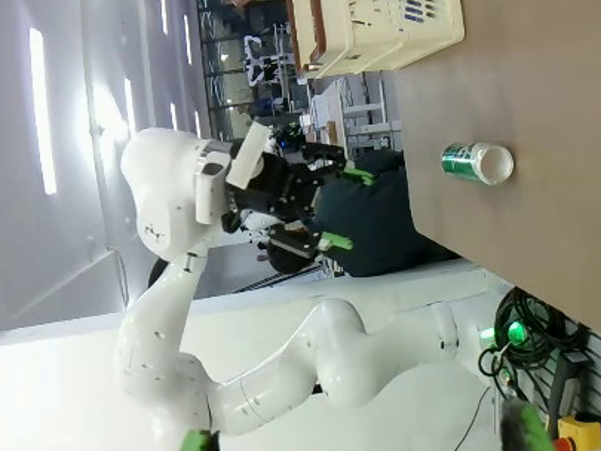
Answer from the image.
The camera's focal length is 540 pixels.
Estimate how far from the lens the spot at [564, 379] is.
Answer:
Measured from the camera, the spot at [564, 379] is 72 cm away.
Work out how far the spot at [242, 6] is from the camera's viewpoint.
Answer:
The spot at [242, 6] is at a depth of 654 cm.
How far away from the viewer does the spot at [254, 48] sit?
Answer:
Measured from the camera, the spot at [254, 48] is 668 cm away.
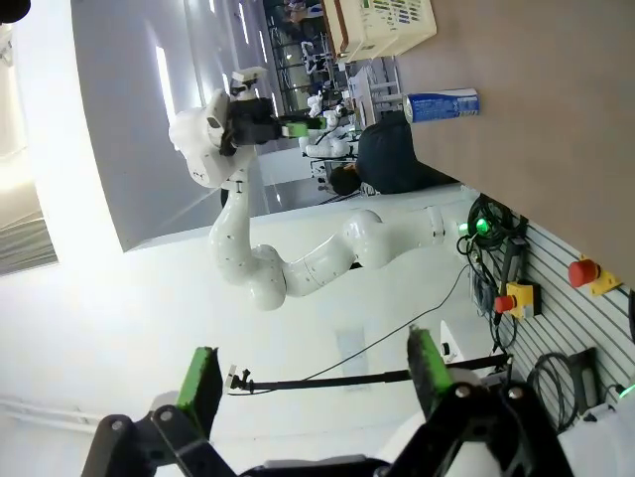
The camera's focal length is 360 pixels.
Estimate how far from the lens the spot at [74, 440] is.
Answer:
Measured from the camera, the spot at [74, 440] is 245 cm away.
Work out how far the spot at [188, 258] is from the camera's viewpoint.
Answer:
The spot at [188, 258] is at a depth of 215 cm.
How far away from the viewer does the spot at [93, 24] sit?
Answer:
Measured from the camera, the spot at [93, 24] is 182 cm away.
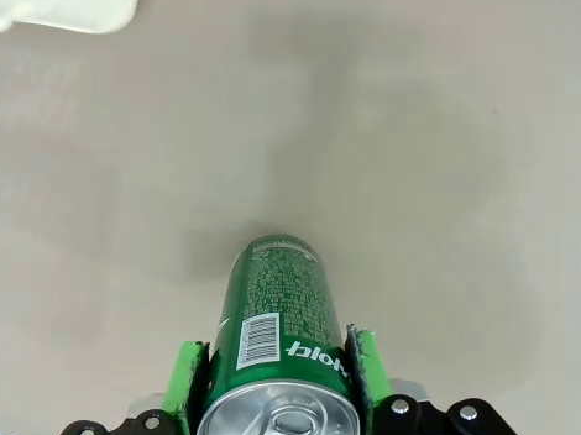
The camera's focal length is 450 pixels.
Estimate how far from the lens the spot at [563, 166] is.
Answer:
Measured from the camera, the spot at [563, 166] is 23 cm away.
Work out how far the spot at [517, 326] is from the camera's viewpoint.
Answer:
The spot at [517, 326] is at a depth of 26 cm.
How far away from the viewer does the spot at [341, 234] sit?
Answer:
Measured from the camera, the spot at [341, 234] is 24 cm away.
